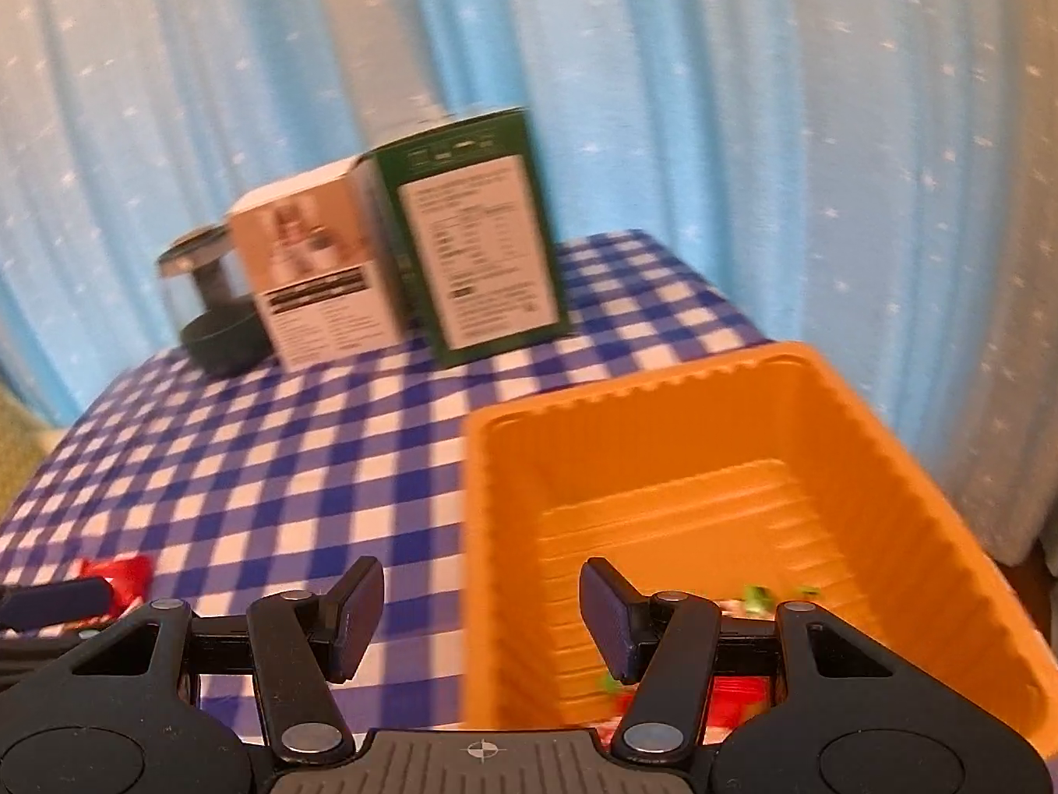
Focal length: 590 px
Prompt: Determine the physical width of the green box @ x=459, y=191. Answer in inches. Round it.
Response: Roughly 5 inches.

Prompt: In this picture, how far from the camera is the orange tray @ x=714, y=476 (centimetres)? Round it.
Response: It's about 33 centimetres away.

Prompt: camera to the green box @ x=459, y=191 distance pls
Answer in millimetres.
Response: About 434 millimetres from the camera.

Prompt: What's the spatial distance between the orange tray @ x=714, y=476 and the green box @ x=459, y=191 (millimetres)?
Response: Close to 285 millimetres.

